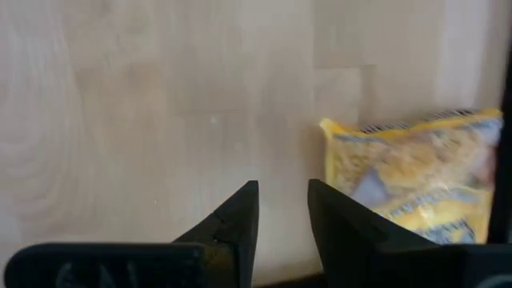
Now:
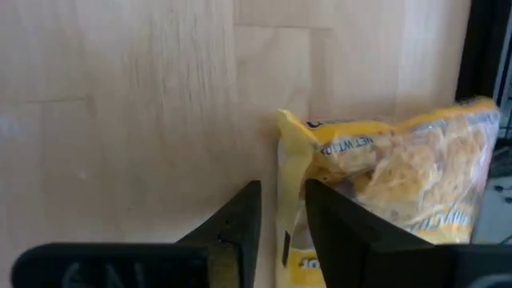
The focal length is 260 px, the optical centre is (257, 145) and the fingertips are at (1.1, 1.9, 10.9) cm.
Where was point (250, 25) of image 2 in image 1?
[324, 67]
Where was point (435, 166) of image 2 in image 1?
[435, 157]
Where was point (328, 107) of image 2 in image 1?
[374, 115]
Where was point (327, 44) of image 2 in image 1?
[373, 75]
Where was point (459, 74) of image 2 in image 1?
[503, 86]
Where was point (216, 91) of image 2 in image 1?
[302, 108]
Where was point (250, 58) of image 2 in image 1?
[322, 88]
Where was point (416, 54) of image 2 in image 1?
[453, 76]
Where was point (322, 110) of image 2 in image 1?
[369, 117]
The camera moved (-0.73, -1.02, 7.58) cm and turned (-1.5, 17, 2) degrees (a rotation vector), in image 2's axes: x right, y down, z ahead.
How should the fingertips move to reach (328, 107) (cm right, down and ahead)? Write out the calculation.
Same point in image 1: (374, 115)
Lens distortion: small
Corrected for the turn = (374, 115) rotated by (1.5, -17, -2) degrees = (289, 108)
Disparity in x = 289 - 328 = -39 px
Pixels from centre = 289 - 257 = 32 px
Depth = (focal length * move right - pixels from centre * move ahead) / disparity = (260 * (-0.73) - 32 * 7.58) / (-39) = (-189.8 - 242.56) / (-39) = -432.36 / (-39) = 11.1 cm
Right of the camera = (x - centre x) * depth / focal length = (328 - 257) * 11.1 / 260 = 3.0 cm
Down from the camera = (y - centre y) * depth / focal length = (107 - 145) * 11.1 / 260 = -1.6 cm
Offset = (right, down, depth) - fingertips = (3.0, -1.6, 11.1) - (1.1, 1.9, 10.9) = (1.9, -3.5, 0.2) cm
Between the fingers? no
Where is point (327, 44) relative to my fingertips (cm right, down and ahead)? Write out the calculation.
Same point in image 1: (373, 75)
Lens distortion: small
Corrected for the turn = (373, 75) rotated by (1.5, -17, -2) degrees = (287, 71)
Disparity in x = 287 - 327 = -40 px
Pixels from centre = 287 - 257 = 30 px
Depth = (focal length * move right - pixels from centre * move ahead) / disparity = (260 * (-0.73) - 30 * 7.58) / (-40) = (-189.8 - 227.4) / (-40) = -417.2 / (-40) = 10.4 cm
Right of the camera = (x - centre x) * depth / focal length = (327 - 257) * 10.4 / 260 = 2.8 cm
Down from the camera = (y - centre y) * depth / focal length = (44 - 145) * 10.4 / 260 = -4.0 cm
Offset = (right, down, depth) - fingertips = (2.8, -4.0, 10.4) - (1.1, 1.9, 10.9) = (1.7, -5.9, -0.5) cm
Between the fingers? no
